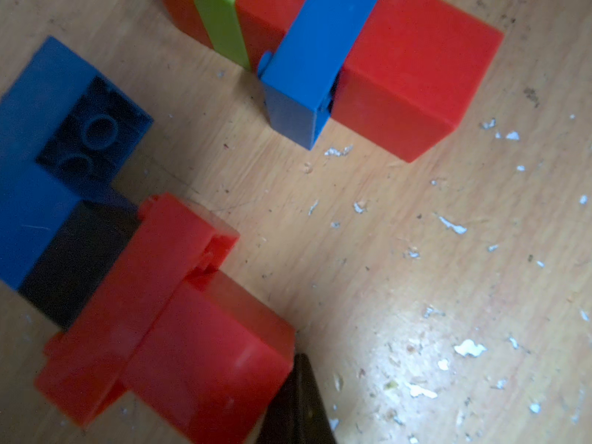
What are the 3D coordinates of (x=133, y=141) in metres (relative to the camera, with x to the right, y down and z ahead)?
(-0.067, -0.031, 0.100)

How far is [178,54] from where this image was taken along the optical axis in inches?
4.18

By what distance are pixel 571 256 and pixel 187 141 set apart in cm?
16.3

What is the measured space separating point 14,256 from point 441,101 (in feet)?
0.428

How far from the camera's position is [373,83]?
76 millimetres

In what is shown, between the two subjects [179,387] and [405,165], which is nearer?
[179,387]

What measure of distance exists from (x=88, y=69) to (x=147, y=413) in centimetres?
11.7

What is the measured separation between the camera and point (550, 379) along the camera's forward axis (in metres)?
0.100

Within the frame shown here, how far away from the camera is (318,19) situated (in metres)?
0.075

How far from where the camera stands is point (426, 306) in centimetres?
10.0

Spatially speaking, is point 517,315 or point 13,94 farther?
point 517,315

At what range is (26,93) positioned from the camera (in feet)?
0.240

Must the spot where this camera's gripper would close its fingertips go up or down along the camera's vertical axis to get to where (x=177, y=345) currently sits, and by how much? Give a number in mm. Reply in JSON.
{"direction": "up", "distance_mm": 20}

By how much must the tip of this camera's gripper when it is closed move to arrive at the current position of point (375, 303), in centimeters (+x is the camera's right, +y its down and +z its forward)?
(3.4, -2.1, 0.5)

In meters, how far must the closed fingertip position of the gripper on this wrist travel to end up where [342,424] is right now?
0.030

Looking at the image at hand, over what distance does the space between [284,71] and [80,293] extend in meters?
0.083

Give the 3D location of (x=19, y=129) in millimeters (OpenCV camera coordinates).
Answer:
(-84, -26, 72)

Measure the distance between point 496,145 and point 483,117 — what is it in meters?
0.012

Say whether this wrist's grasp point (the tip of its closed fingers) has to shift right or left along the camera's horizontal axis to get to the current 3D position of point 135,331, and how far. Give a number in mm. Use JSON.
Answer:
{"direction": "left", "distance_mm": 40}

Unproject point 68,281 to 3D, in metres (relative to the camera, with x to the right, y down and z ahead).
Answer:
(-0.064, 0.016, 0.068)

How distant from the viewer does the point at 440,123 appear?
0.252 feet

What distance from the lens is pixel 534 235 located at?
104mm

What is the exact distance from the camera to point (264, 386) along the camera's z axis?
0.066 metres

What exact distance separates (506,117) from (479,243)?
5.1cm

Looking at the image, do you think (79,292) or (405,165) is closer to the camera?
(79,292)
